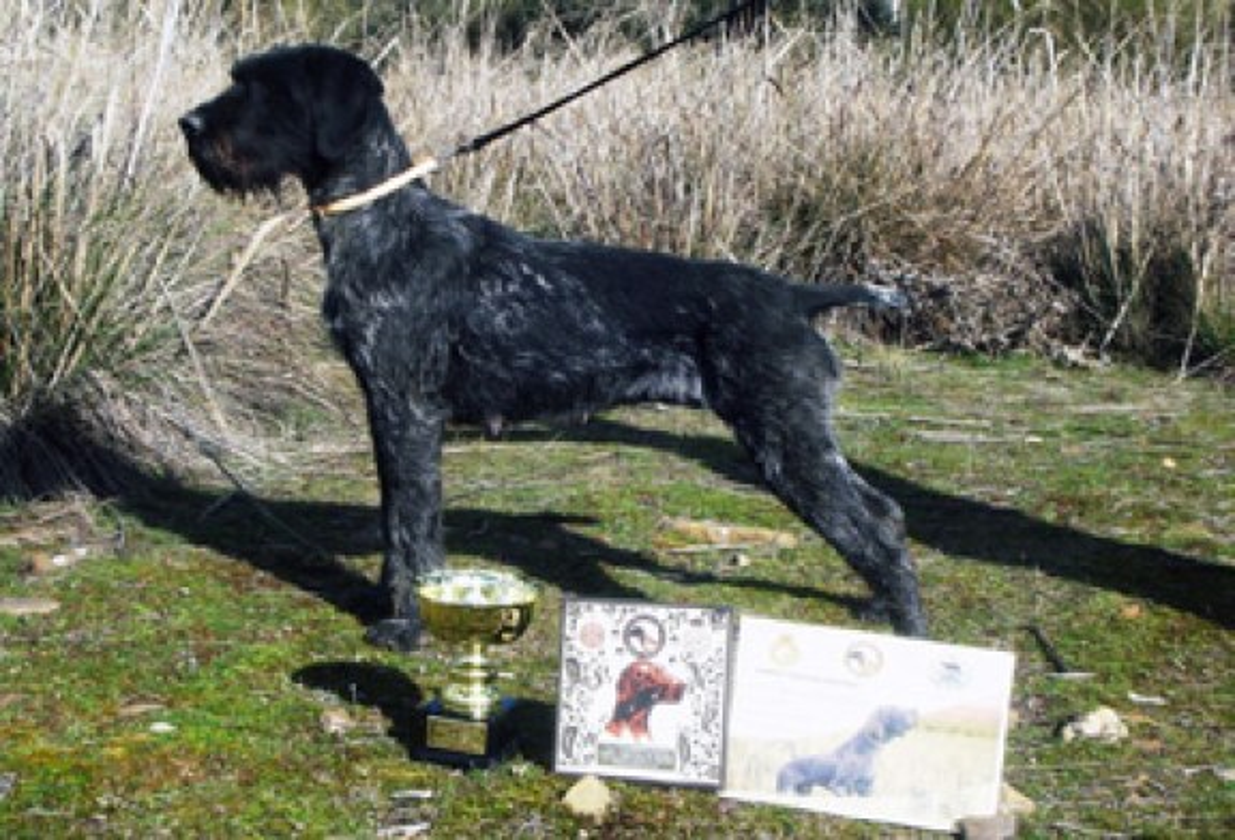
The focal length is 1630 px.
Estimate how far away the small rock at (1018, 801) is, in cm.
396.3
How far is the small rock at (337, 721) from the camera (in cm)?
436.3
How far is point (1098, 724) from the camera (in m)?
4.438
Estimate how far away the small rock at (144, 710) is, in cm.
444.9
